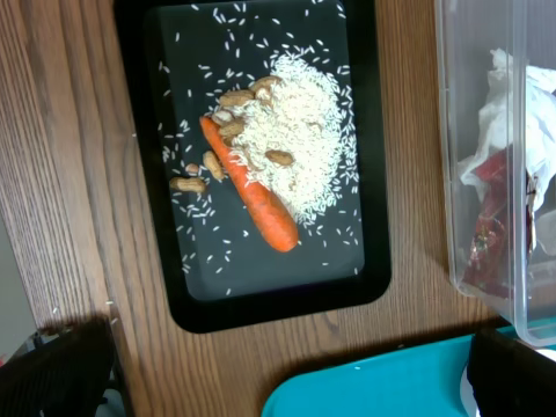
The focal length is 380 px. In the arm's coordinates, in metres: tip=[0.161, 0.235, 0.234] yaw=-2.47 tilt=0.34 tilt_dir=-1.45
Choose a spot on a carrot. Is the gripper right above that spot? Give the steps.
Carrot: at (273, 221)
Going straight down, the gripper lands at: (241, 204)
Error right in the picture: about 0.025 m
Error up in the picture: about -0.012 m
Picture right, in the arm's axes = (cos(yaw), sin(yaw)) = (cos(-2.47), sin(-2.47)) = (-0.783, -0.622)
Picture up, in the arm's axes = (-sin(yaw), cos(yaw)) = (0.622, -0.783)
Move = error right * picture right + error up * picture up = 0.025 * (-0.783, -0.622) + (-0.012) * (0.622, -0.783) = (-0.027, -0.006) m
Target = tip + move = (0.161, 0.235) + (-0.027, -0.006) = (0.134, 0.229) m
Length of the move = sqrt((-0.027)^2 + (-0.006)^2) = 0.028 m
Lined up (within 0.02 m)? 0.028 >= 0.02, so no
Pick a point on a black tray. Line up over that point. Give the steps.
Black tray: at (271, 285)
Going straight down, the gripper lands at: (241, 204)
Error right in the picture: about 0.026 m
Error up in the picture: about -0.077 m
Picture right, in the arm's axes = (cos(yaw), sin(yaw)) = (cos(-2.47), sin(-2.47)) = (-0.783, -0.622)
Picture up, in the arm's axes = (-sin(yaw), cos(yaw)) = (0.622, -0.783)
Move = error right * picture right + error up * picture up = 0.026 * (-0.783, -0.622) + (-0.077) * (0.622, -0.783) = (-0.068, 0.044) m
Target = tip + move = (0.161, 0.235) + (-0.068, 0.044) = (0.093, 0.279) m
Length of the move = sqrt((-0.068)^2 + 0.044^2) = 0.081 m
Already lined up (within 0.02 m)? 0.081 >= 0.02, so no
